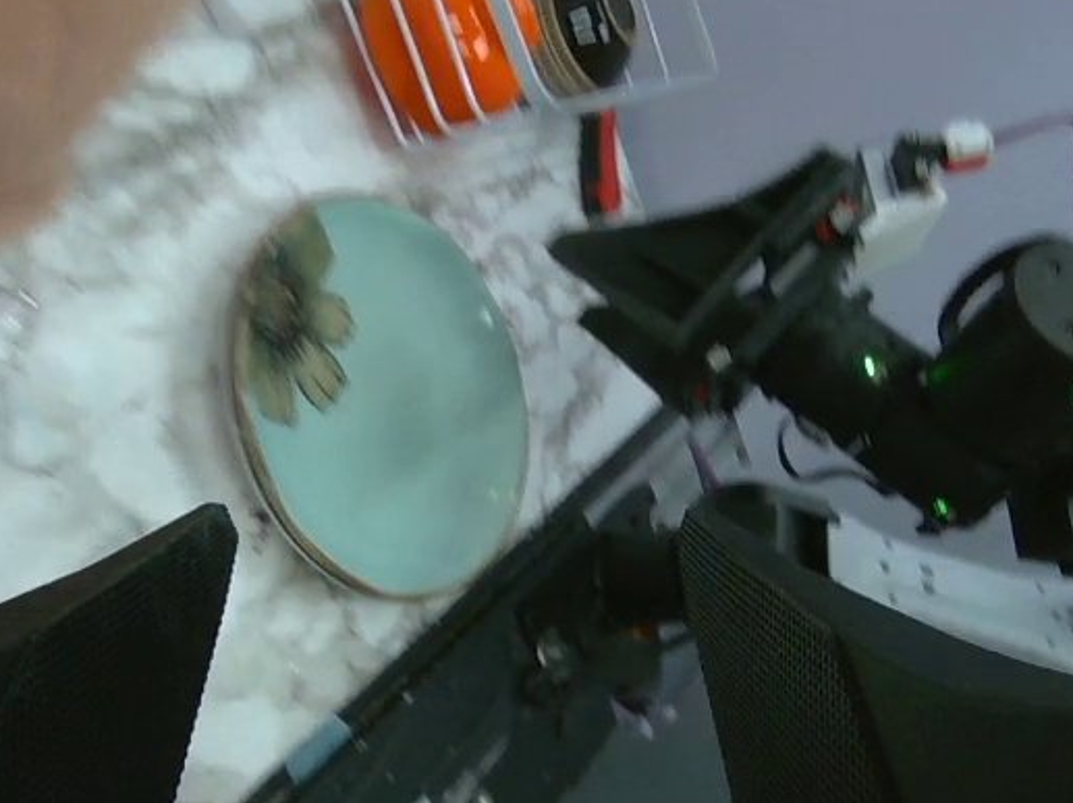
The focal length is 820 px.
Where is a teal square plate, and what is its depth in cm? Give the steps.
Position in the image: (374, 368)
Edge pixels: (346, 198), (410, 598)
Size in the image = sqrt((410 - 346)^2 + (598 - 198)^2) = 405 px
Physical size: about 19.1 cm
Distance = focal length * physical size / size in the image = 820 * 19.1 / 405 = 38.7 cm
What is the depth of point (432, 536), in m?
0.401
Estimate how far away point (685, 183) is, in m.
0.743
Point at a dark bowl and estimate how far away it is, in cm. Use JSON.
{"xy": [588, 11], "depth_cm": 54.2}
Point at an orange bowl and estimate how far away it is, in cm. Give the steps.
Position in the image: (490, 77)
Edge pixels: (373, 58), (492, 15)
Size in the image = sqrt((492 - 373)^2 + (58 - 15)^2) = 127 px
Physical size: about 6.7 cm
Distance = focal length * physical size / size in the image = 820 * 6.7 / 127 = 43.3 cm
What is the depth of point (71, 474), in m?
0.290
